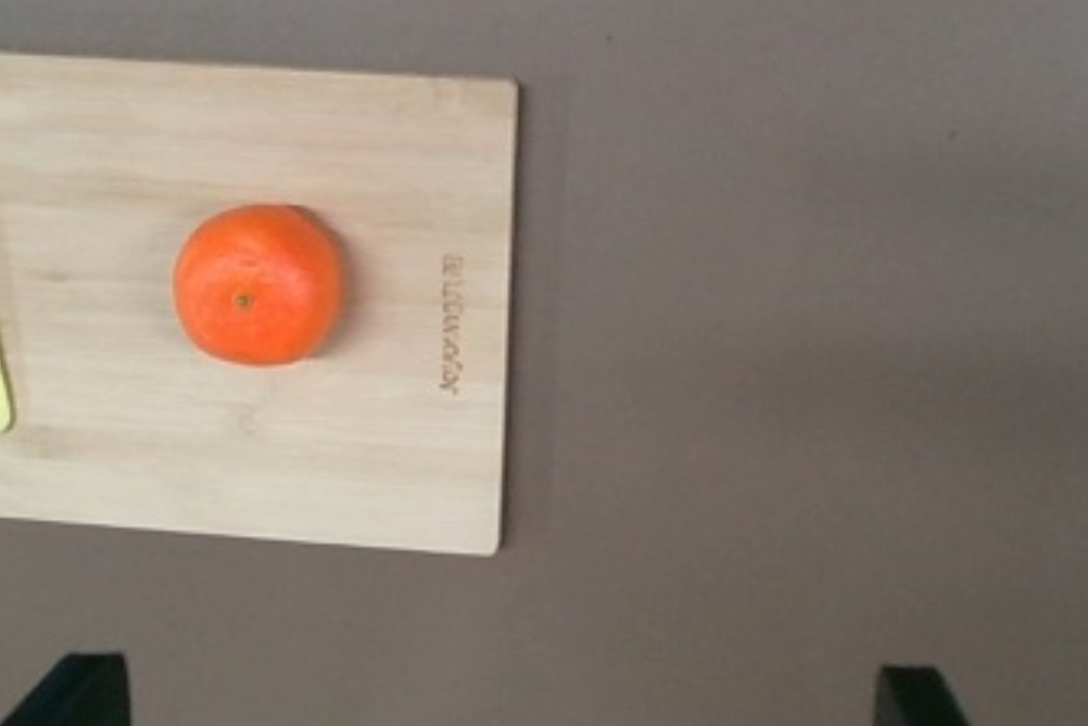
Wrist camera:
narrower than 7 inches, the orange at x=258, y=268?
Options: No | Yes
Yes

